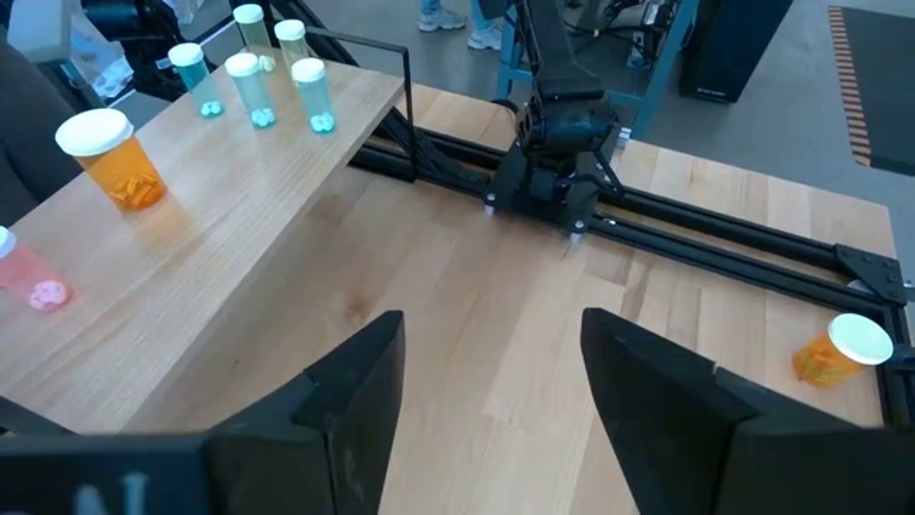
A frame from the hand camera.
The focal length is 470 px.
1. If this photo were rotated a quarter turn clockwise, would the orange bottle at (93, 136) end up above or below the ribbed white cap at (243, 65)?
Above
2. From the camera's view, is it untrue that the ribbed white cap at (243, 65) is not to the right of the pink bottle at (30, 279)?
Yes
